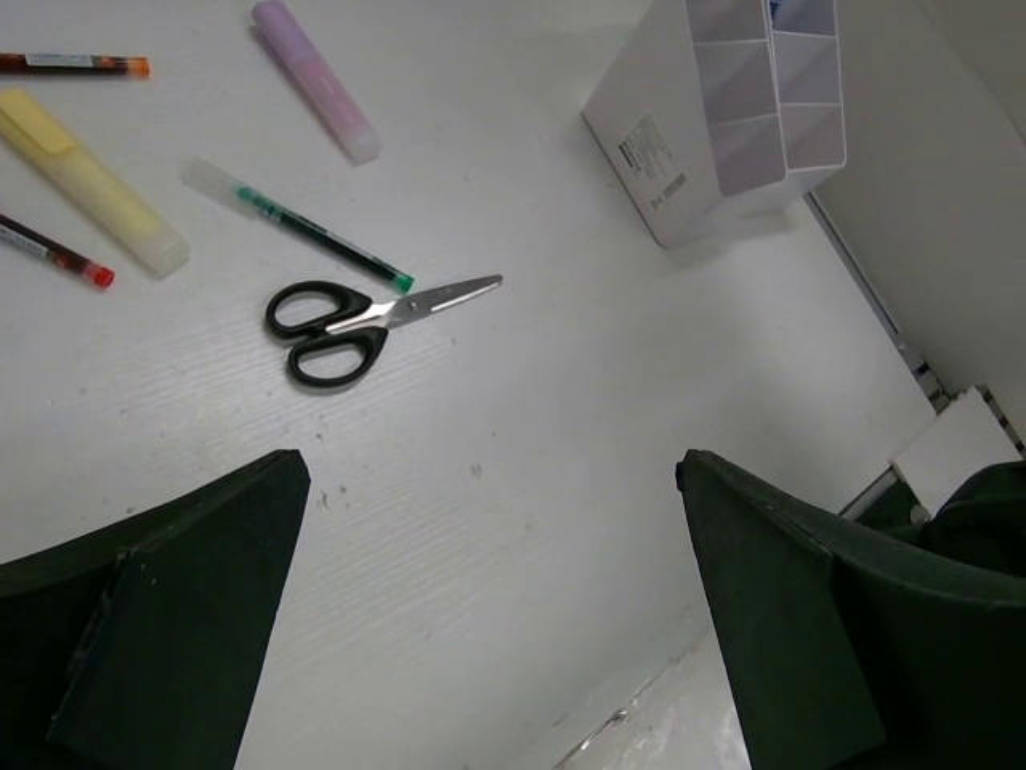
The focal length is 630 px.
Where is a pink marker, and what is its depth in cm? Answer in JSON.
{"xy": [279, 28], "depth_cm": 40.2}
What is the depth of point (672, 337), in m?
0.482
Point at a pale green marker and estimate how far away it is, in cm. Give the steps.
Location: (201, 175)
Edge pixels: (187, 167), (412, 282)
Span in the image = √((412 − 187)² + (282 − 167)²) = 253 px
Actual span ≈ 14.3 cm
Distance = focal length × actual span / span in the image = 630 × 14.3 / 253 = 35.6 cm
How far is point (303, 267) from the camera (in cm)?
36.8
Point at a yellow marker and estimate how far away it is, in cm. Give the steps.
Location: (29, 127)
Edge pixels: (72, 199), (102, 166)
Span in the image = √((102 − 72)² + (199 − 166)²) = 45 px
Actual span ≈ 2.3 cm
Distance = focal length × actual span / span in the image = 630 × 2.3 / 45 = 32.2 cm
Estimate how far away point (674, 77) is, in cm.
44.5
